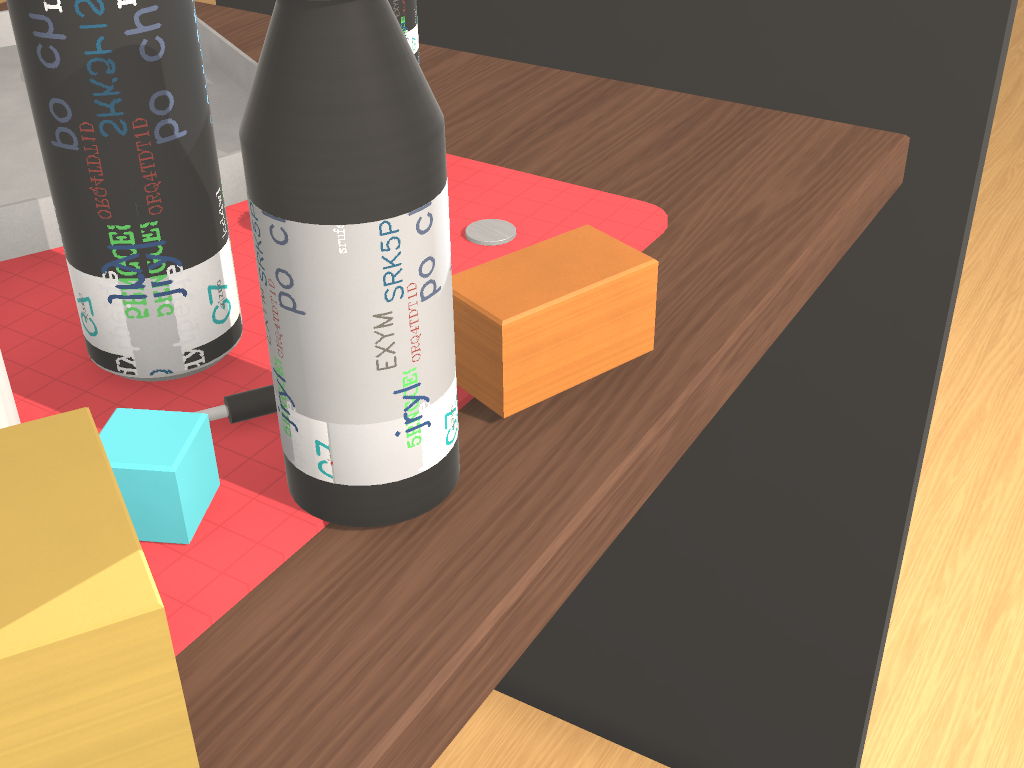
What's the distance from my viewpoint to the coin at pixel 490,232? (in mm) Number only.
511
Need to know if the spot at 152,681 is further from the camera than the block at pixel 551,317.
nope
Checking: how far is the spot at 245,33 from my camera right now? (in mm) Number only.
744
Estimate the camera's range to the spot at 107,615. (in mm) Number only.
244
Ranking the spot at 248,254 and the spot at 206,105 by distance from the camera, which comes out farther?
spot at 248,254
Camera-to-spot at 297,473 range? (in mm) Number only.
360
